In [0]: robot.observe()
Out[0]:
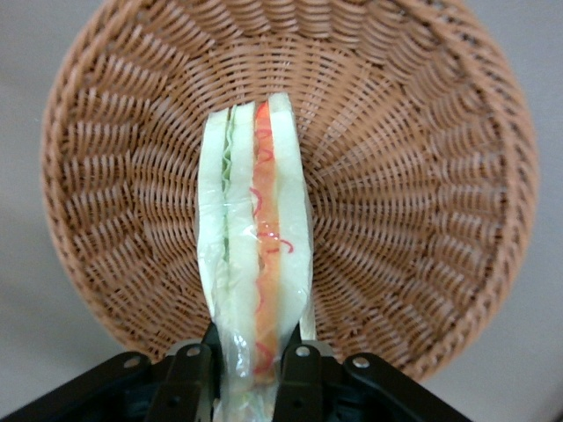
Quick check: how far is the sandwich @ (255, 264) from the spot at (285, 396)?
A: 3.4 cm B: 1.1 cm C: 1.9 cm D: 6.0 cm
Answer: D
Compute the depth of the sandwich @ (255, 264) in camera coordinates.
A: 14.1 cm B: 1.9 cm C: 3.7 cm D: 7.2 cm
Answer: A
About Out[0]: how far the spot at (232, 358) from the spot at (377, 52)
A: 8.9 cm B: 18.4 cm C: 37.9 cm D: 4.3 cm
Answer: B
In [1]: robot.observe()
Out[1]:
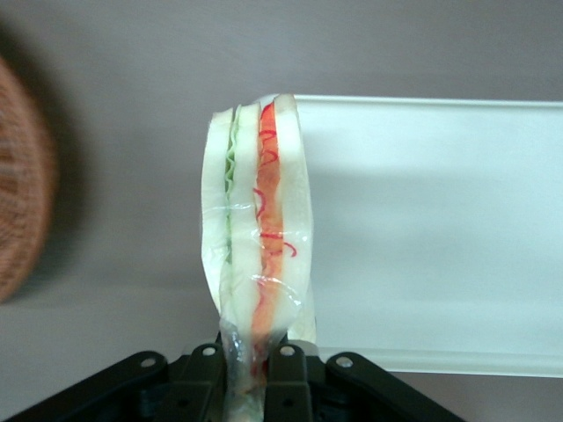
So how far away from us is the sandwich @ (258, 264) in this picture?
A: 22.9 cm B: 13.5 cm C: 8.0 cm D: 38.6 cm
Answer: B
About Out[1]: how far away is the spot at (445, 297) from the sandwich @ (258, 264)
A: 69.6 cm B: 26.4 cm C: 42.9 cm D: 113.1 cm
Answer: B
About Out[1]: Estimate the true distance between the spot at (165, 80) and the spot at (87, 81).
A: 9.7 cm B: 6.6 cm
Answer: B
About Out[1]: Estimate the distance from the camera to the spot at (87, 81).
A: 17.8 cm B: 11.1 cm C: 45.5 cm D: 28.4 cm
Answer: D
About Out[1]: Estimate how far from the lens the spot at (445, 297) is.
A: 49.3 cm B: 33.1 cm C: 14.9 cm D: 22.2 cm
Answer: B
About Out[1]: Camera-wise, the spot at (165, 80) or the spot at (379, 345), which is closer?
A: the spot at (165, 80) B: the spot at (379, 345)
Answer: A
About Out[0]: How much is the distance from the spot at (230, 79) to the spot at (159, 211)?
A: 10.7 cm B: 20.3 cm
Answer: A
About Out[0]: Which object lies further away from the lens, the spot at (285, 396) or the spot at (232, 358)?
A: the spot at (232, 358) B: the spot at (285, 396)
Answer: A
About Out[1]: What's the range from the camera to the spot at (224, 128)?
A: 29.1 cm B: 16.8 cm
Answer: B
